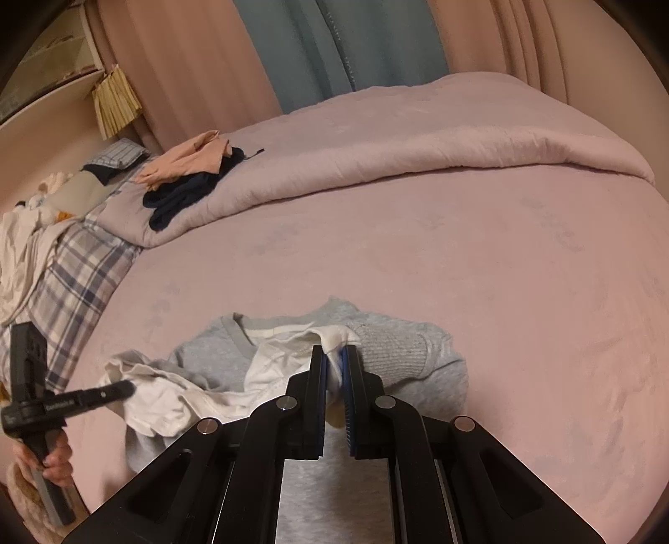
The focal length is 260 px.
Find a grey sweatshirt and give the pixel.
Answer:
(418,356)

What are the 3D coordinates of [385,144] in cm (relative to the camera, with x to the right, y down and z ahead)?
(9.7, -26.5, 42.2)

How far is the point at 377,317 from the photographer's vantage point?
0.261 m

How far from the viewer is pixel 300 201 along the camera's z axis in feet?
1.688

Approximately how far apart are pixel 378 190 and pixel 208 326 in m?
0.366

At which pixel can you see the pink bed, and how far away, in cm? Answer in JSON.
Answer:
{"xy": [460, 251], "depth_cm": 29.4}

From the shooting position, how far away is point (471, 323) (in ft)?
0.757

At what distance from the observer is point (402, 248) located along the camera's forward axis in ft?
1.088

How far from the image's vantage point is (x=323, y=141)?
56.7 centimetres

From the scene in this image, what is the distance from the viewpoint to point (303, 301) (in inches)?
12.82

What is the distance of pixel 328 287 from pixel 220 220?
17.25 inches

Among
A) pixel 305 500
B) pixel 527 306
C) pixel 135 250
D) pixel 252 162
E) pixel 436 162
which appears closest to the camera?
pixel 305 500

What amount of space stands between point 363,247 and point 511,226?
218 mm

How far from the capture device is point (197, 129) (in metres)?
1.091

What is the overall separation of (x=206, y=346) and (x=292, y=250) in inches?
7.80

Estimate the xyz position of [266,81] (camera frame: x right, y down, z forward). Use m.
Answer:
(-0.323, -1.000, 0.929)

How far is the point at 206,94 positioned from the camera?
0.946m

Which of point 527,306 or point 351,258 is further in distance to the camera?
point 351,258

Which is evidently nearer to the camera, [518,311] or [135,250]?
[518,311]
